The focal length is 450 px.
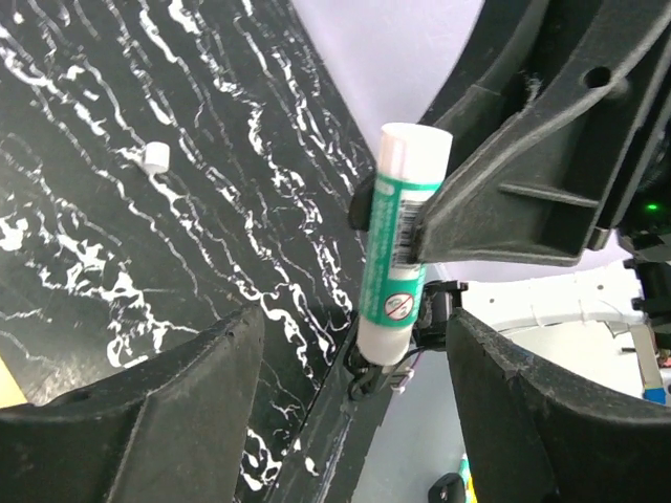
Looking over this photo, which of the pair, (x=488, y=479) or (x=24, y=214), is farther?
(x=24, y=214)

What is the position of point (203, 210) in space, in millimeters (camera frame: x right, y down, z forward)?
(-130, -41, 460)

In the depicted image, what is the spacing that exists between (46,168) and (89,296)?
0.101 m

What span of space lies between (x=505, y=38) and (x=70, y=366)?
1.122 feet

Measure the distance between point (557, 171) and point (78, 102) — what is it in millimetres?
378

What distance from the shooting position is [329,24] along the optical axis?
70.9cm

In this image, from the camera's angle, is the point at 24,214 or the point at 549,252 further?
the point at 24,214

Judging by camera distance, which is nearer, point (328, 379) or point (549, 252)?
point (549, 252)

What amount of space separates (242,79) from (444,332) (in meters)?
0.397

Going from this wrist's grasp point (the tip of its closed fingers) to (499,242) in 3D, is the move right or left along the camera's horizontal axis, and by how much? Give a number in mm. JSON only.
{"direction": "right", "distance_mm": 48}

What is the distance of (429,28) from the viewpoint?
26.01 inches

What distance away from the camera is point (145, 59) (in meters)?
0.444

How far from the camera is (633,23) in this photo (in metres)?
0.134

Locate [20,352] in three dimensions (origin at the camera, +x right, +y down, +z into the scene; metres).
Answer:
(-0.209, 0.067, 0.308)

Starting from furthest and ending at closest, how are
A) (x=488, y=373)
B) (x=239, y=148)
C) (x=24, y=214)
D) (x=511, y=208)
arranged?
(x=239, y=148) > (x=24, y=214) > (x=511, y=208) > (x=488, y=373)

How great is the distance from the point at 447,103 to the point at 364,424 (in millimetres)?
516

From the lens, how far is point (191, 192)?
45.1 centimetres

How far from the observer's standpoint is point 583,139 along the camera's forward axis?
5.97 inches

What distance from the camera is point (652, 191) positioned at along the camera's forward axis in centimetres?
25.0

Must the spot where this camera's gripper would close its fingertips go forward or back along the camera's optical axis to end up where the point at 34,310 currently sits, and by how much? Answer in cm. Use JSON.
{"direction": "forward", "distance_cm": 17.1}

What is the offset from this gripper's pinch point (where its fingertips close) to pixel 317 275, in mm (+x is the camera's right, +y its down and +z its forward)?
(-28, 11, 434)

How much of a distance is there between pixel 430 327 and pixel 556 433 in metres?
0.519

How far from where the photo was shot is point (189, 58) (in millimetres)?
489

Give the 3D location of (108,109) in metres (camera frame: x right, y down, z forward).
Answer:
(-0.195, -0.123, 0.400)

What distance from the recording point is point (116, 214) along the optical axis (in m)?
0.385

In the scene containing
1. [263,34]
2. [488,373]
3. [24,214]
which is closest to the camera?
[488,373]

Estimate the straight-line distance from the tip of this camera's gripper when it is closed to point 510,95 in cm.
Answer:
10.0
